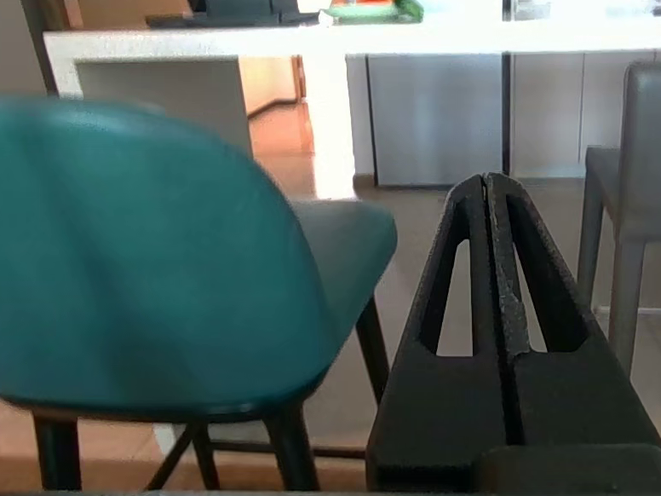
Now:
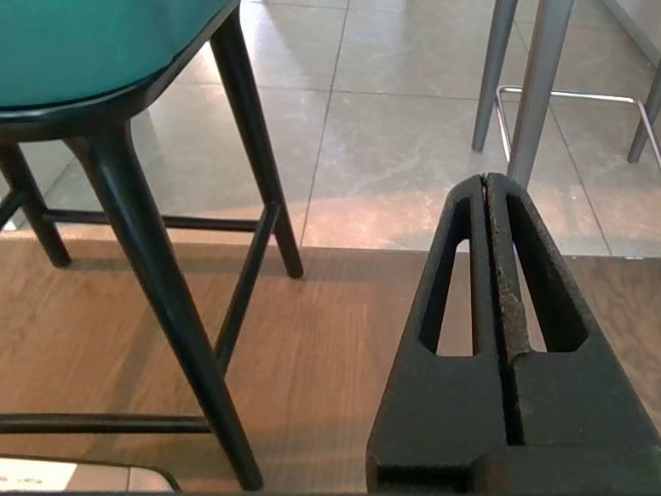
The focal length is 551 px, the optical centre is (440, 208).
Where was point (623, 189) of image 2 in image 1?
out of view
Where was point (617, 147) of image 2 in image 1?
out of view
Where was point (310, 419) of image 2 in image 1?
out of view
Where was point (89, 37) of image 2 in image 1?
[291, 354]
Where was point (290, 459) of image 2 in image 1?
out of view
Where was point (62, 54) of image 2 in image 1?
[274, 367]
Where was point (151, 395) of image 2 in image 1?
out of view
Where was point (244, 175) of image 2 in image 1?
[364, 398]
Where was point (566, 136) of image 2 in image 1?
out of view
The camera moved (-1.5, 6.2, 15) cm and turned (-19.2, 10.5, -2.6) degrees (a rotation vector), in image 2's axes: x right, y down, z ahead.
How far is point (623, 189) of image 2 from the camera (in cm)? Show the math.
In image 1: out of view, so can't triangulate
Depth: about 124.9 cm
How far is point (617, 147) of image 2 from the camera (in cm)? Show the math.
In image 1: out of view, so can't triangulate
Depth: about 139.0 cm
